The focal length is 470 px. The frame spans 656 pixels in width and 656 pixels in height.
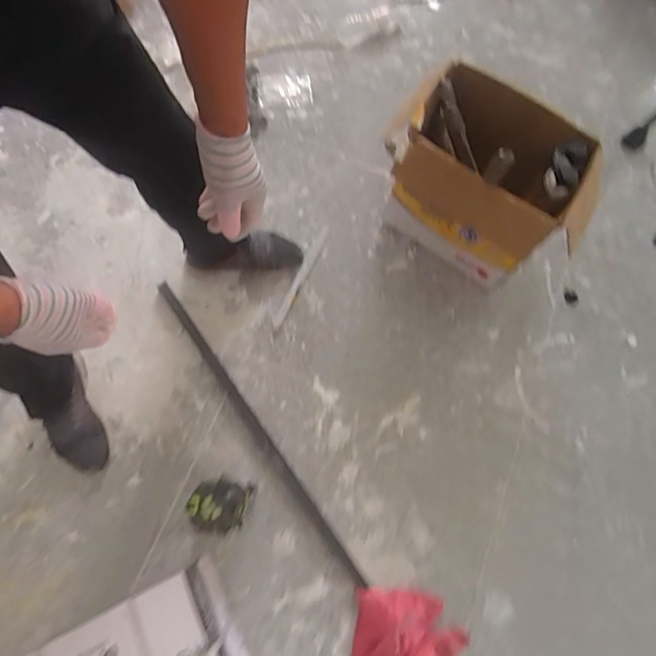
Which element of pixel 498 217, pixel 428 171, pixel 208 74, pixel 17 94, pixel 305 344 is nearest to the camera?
pixel 208 74

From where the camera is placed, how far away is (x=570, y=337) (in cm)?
113.5

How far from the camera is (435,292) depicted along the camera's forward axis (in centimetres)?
117.9

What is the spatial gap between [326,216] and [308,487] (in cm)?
67.7

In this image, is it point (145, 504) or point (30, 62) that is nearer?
point (30, 62)

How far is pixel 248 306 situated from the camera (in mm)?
1151

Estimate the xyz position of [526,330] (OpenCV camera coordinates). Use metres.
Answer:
(0.481, 0.006, 1.139)

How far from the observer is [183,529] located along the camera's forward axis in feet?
3.32

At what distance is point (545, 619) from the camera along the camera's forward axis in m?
0.98

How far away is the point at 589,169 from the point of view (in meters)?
0.89

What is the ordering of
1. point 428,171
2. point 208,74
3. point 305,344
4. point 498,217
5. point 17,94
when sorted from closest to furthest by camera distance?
1. point 208,74
2. point 17,94
3. point 498,217
4. point 428,171
5. point 305,344

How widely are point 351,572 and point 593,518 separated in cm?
54.3

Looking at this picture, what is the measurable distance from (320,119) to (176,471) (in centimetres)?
102.0

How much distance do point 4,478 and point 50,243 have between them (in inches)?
22.37

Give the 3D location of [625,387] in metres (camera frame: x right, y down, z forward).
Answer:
(0.703, 0.139, 1.108)

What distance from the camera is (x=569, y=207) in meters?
0.89

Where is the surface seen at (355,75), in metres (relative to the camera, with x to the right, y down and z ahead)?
(0.081, -0.749, 1.393)

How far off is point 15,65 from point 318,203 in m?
0.81

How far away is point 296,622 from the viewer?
3.139ft

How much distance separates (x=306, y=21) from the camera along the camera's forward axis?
1.43 m

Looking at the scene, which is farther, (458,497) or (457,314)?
(457,314)

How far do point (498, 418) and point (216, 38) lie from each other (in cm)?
94.7

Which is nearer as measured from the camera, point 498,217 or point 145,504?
point 498,217
